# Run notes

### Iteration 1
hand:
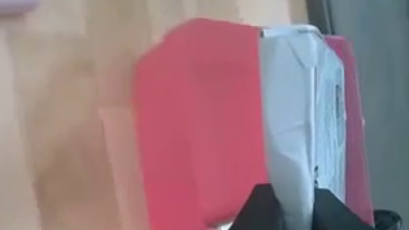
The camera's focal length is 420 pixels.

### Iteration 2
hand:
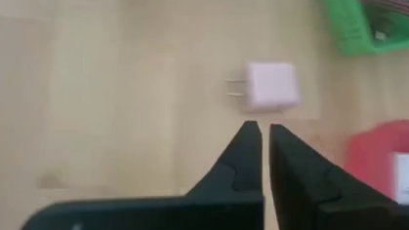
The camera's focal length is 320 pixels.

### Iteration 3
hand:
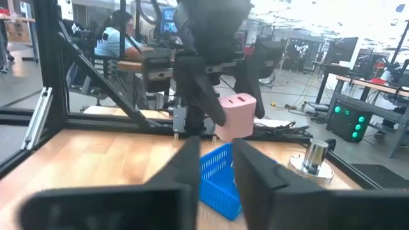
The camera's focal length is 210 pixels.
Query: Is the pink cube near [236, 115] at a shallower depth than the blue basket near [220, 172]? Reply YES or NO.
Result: YES
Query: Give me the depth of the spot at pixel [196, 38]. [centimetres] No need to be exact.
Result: 26 centimetres or so.
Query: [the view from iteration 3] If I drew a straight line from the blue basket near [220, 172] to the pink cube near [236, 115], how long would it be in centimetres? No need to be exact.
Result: It comes to 25 centimetres.
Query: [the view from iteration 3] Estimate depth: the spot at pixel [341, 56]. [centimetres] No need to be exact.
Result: The spot at pixel [341, 56] sits about 381 centimetres away.
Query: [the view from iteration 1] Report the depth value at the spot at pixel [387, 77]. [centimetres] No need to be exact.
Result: About 229 centimetres from the camera.
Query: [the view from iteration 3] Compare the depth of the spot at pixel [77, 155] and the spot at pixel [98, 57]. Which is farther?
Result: Probably the spot at pixel [98, 57].
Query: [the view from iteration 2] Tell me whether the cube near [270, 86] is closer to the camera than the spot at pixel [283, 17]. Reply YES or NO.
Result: YES
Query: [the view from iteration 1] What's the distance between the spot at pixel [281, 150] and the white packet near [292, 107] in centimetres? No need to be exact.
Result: My estimate is 1 centimetre.
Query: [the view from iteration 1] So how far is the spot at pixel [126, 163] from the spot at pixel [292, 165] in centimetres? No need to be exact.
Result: Approximately 21 centimetres.
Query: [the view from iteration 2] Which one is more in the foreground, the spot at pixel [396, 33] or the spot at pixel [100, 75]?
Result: Looks like the spot at pixel [100, 75].
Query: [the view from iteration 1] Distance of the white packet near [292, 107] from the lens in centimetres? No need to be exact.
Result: Depth: 9 centimetres.
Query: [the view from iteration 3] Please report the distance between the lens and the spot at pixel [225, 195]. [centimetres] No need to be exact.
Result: Approximately 31 centimetres.
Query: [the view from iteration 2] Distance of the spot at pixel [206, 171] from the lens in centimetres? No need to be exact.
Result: The spot at pixel [206, 171] sits about 27 centimetres away.
